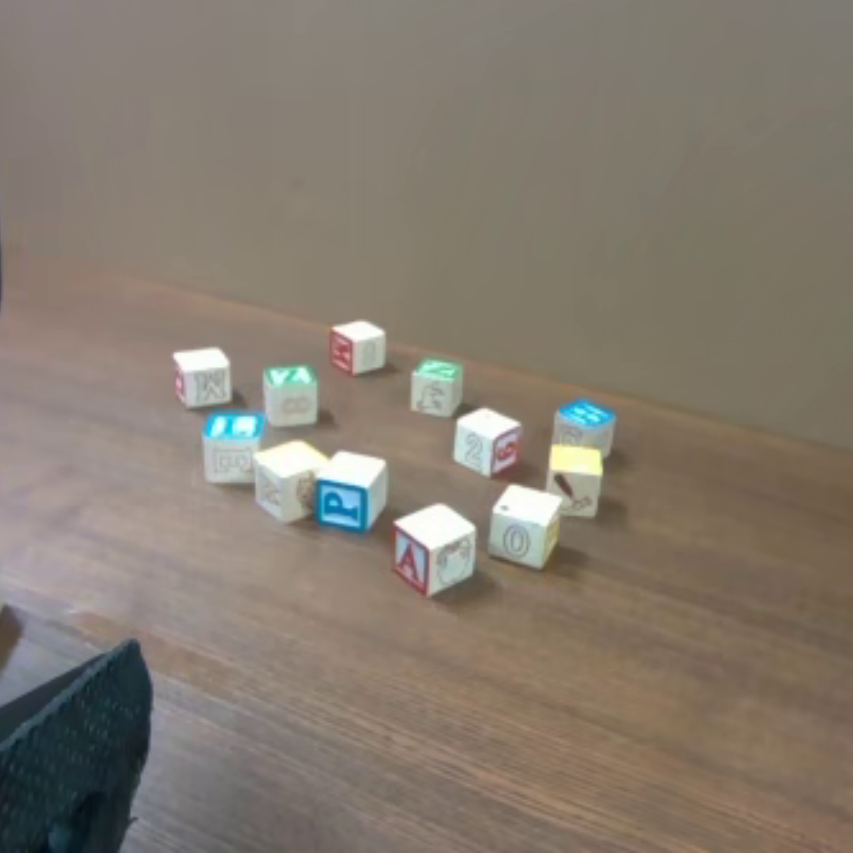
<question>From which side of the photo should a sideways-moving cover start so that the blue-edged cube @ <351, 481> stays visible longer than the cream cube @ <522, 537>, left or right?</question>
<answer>right</answer>
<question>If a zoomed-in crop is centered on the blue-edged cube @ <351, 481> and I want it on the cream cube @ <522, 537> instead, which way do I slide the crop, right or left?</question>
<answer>right</answer>
